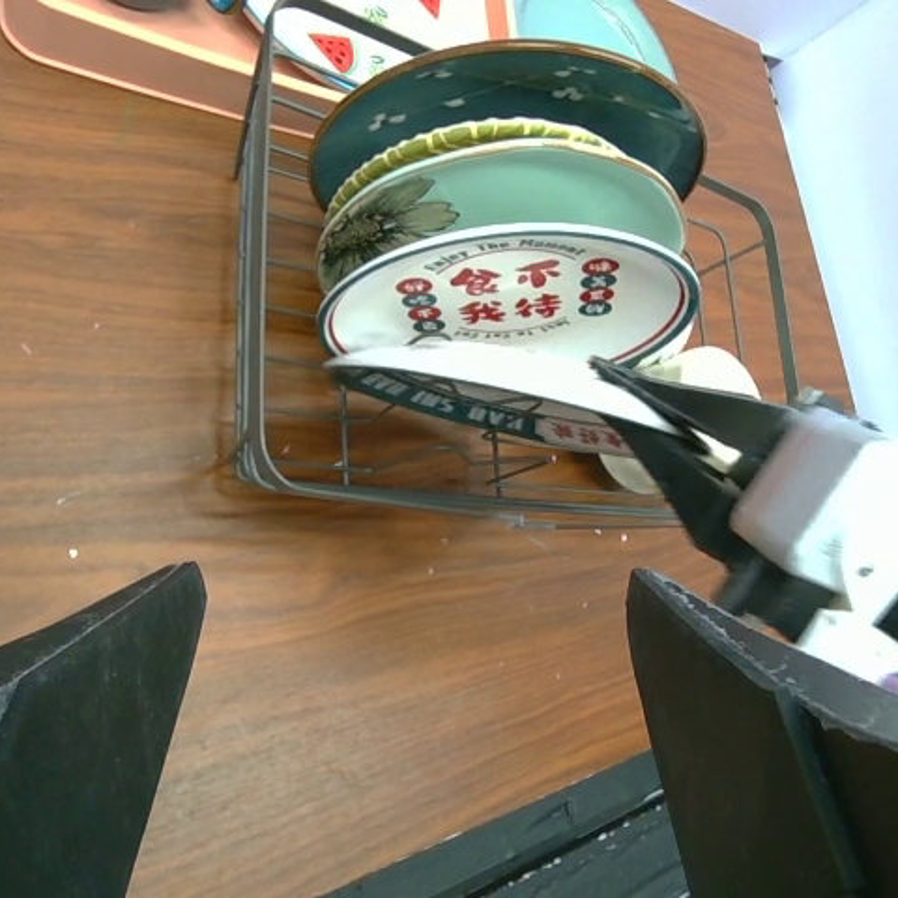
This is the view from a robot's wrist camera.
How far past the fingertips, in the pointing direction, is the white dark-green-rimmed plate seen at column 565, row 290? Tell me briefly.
Roughly 9.5 inches.
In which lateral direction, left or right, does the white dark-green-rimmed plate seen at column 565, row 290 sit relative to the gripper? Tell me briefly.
I'm going with right.
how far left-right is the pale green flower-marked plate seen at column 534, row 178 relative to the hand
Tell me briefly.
Best guess: 1.9 inches right.
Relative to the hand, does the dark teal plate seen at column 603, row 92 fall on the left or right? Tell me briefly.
For the dark teal plate seen at column 603, row 92, it's right.
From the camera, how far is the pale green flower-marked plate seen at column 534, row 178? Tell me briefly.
Somewhere near 13.3 inches.
